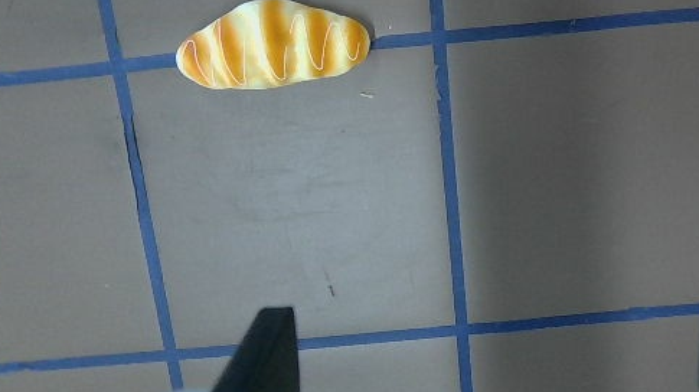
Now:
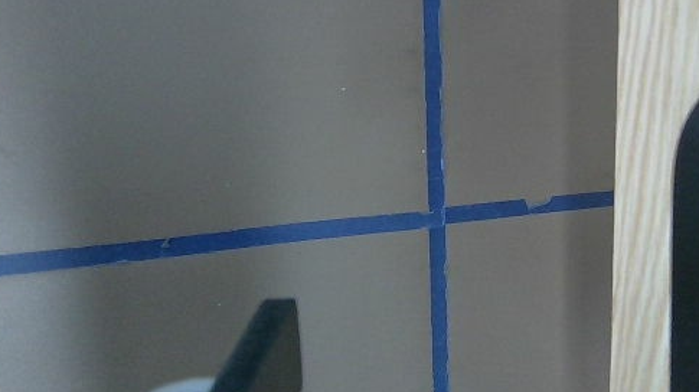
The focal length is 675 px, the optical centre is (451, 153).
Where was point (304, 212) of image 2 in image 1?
[664, 3]
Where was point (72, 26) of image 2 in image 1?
out of view
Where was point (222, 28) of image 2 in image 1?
out of view
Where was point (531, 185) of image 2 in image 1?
out of view
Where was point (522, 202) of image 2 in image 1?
out of view
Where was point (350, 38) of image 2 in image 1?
out of view
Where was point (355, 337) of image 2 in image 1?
[695, 98]
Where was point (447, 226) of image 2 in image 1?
out of view
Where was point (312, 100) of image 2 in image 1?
out of view
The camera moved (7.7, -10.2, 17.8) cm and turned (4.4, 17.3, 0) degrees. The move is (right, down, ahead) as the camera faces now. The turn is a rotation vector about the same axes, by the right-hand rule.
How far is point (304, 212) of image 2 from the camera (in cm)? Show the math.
Match in image 1: (664, 3)
Lens distortion: small
Without the rotation = (664, 3) rotated by (-4.4, -17.3, 0) degrees = (452, 63)
Disparity in y = 63 − 212 = -149 px
Pixels from centre = 63 − 153 = -90 px
Depth = (focal length × move down − pixels from centre × move ahead) / disparity = (675 × (-10.2) − (-90) × 17.8) / (-149) = (-6885 − (-1602)) / (-149) = -5283 / (-149) = 35.5 cm
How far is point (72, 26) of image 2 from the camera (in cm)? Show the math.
Match in image 1: out of view, so can't triangulate
Estimated depth ≈ 30.4 cm
